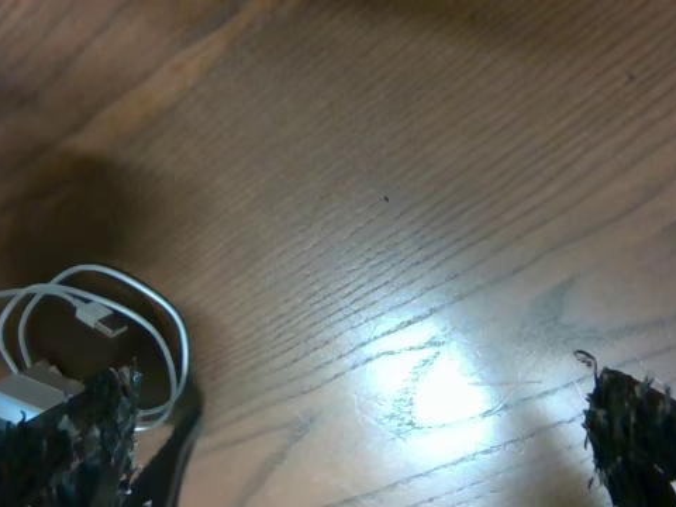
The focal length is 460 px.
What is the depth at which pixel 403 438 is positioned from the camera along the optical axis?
0.26m

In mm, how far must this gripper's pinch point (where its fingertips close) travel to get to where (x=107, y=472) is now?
48

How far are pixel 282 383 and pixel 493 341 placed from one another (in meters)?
0.12

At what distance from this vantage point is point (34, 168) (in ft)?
0.82

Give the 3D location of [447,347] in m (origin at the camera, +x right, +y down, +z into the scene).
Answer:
(0.058, 0.050, 0.242)

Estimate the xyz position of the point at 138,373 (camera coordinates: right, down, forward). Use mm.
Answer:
(-119, 72, 276)

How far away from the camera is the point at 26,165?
9.80 inches

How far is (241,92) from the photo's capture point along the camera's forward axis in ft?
0.72

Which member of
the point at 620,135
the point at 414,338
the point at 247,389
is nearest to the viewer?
the point at 620,135

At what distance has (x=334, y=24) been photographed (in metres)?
0.21

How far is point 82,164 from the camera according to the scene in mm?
244

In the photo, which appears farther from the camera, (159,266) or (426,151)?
(159,266)

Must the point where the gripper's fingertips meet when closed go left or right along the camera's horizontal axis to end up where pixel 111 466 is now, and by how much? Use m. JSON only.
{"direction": "left", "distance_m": 0.046}

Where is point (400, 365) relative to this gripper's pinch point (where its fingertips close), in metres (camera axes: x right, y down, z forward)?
(0.032, 0.027, 0.154)

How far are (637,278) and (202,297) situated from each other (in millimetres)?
224

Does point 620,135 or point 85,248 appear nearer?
point 620,135

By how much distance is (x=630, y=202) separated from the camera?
208 mm

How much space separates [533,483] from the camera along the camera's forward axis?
257 millimetres

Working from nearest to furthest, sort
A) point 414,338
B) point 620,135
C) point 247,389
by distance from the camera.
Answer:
point 620,135, point 414,338, point 247,389

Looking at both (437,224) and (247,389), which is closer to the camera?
(437,224)

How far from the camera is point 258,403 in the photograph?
26.9cm

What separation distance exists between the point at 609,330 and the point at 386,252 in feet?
0.39

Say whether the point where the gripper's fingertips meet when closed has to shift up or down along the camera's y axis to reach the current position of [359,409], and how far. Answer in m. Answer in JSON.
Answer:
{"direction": "down", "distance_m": 0.054}

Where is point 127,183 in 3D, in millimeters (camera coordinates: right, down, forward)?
(-111, -37, 243)

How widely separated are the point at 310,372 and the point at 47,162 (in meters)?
0.18

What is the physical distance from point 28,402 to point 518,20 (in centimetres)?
24.2

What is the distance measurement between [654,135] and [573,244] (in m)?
0.06
